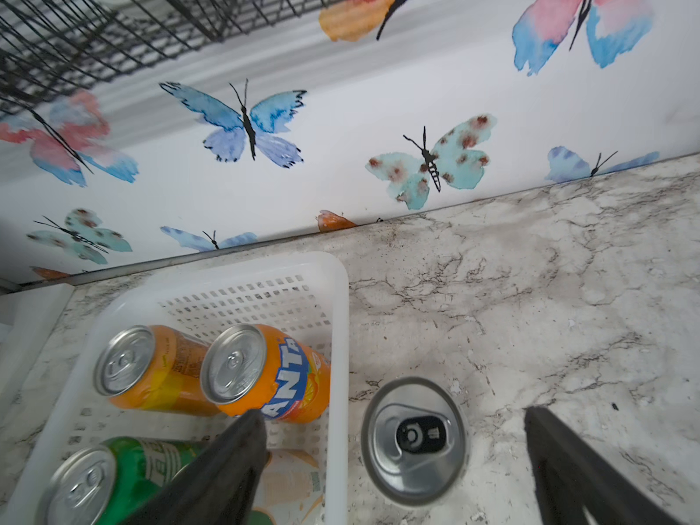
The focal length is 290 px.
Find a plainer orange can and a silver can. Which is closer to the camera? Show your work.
Plainer orange can: pixel (148, 369), depth: about 23.2 cm
Silver can: pixel (413, 421), depth: about 14.9 cm
Depths: 14.9 < 23.2
Closer: silver can
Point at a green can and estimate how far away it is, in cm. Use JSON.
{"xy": [107, 480], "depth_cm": 19.7}
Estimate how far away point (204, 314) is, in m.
0.313
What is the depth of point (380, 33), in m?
0.257
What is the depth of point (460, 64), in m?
0.276
